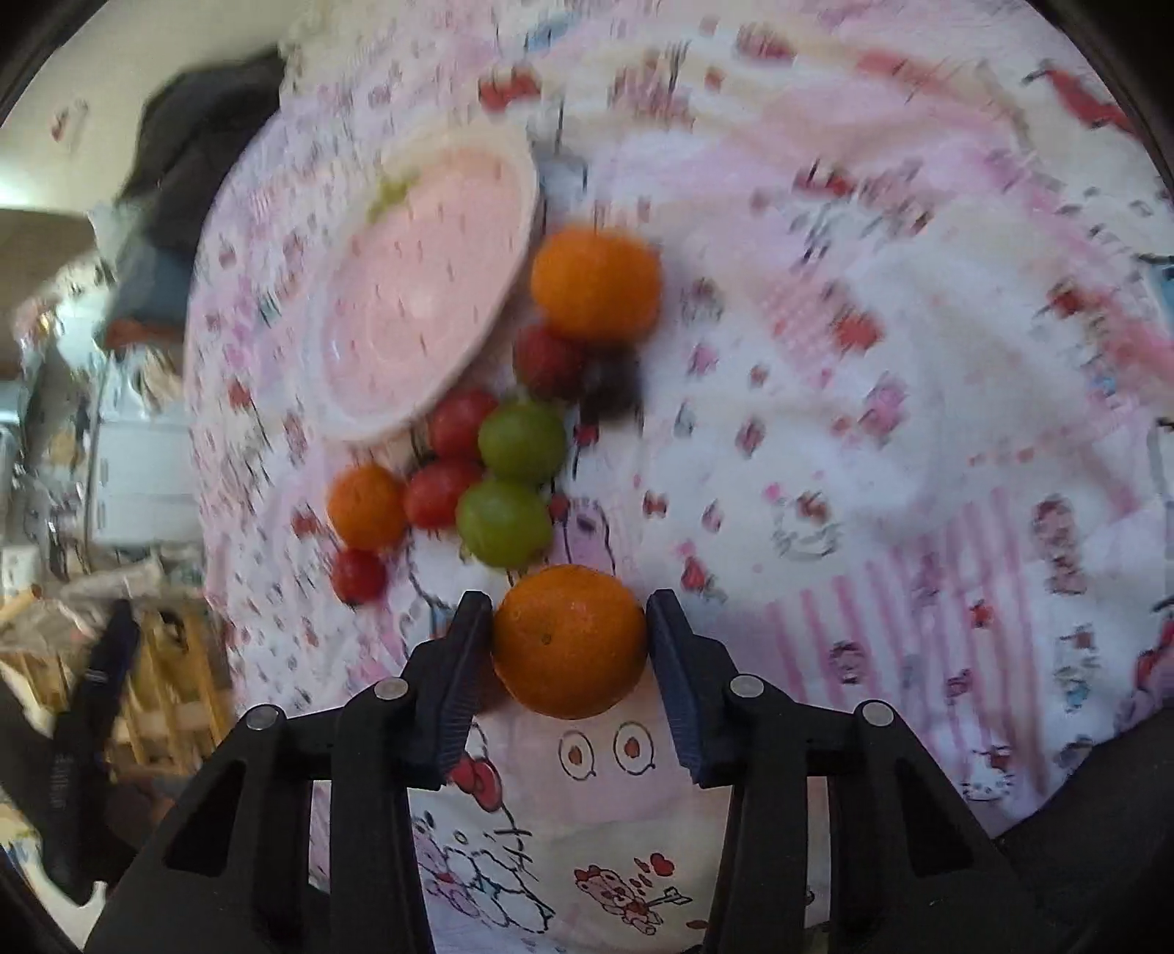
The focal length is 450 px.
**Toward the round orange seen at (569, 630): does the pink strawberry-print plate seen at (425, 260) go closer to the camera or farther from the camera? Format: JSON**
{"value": "closer"}

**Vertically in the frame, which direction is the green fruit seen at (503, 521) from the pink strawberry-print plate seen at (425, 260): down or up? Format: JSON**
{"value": "down"}

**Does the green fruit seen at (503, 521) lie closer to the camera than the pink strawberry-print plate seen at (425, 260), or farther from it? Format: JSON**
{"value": "closer"}

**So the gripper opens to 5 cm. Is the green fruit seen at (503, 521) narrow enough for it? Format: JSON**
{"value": true}

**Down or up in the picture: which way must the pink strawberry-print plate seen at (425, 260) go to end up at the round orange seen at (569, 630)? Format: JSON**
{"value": "down"}

